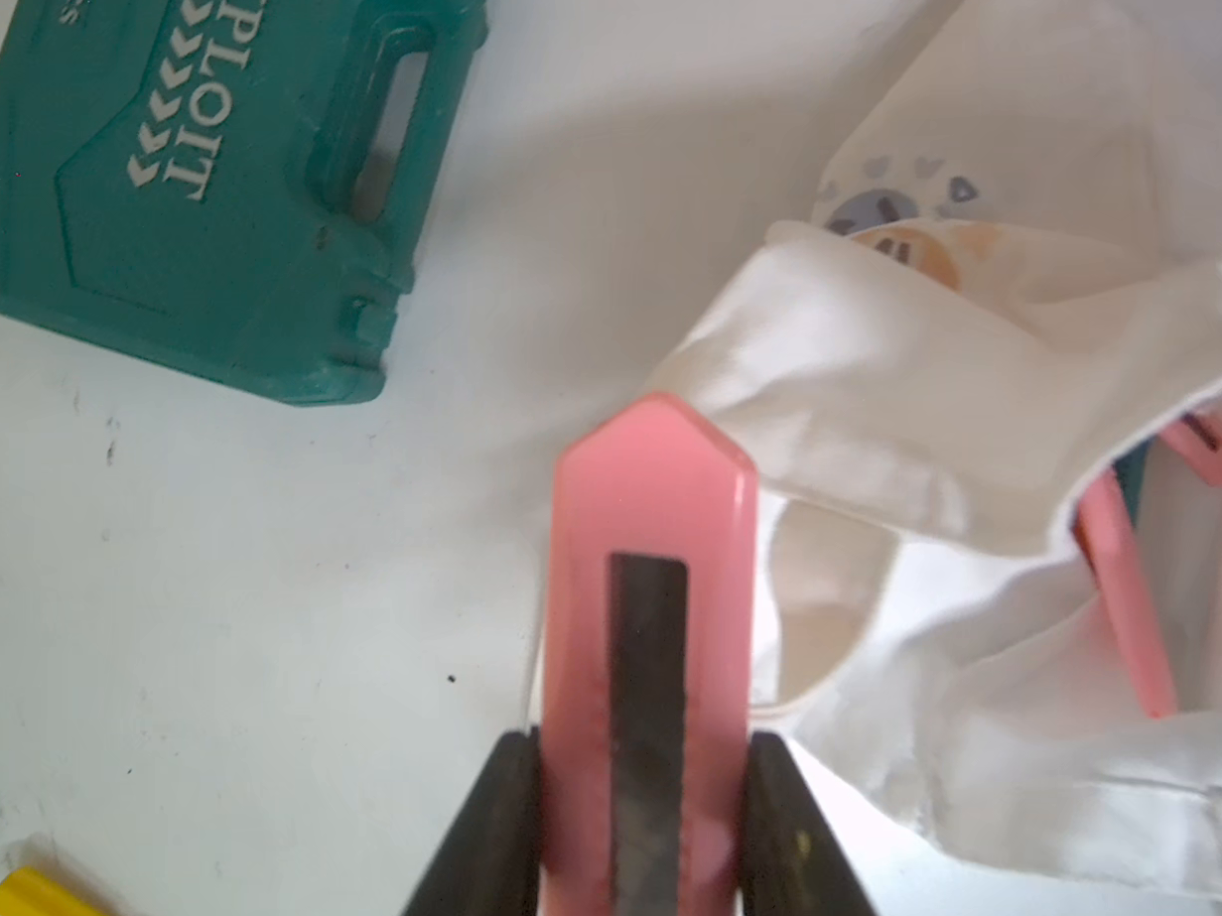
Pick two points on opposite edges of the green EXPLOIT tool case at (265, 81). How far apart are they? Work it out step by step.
Physical span ≈ 18.5 cm
Opposite edges: (16, 7), (448, 135)
Apparent span = √((448 − 16)² + (135 − 7)²) = 451 px
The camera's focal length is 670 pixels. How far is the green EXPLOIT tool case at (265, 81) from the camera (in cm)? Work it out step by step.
Depth = focal length × physical span / apparent span = 670 × 18.5 / 451 = 27.5 cm
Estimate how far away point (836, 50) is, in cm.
32.1
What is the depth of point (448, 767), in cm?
30.0
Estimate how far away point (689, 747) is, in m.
0.081
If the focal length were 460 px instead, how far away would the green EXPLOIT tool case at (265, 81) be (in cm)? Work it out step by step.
Depth = focal length × physical span / apparent span = 460 × 18.5 / 451 = 18.9 cm
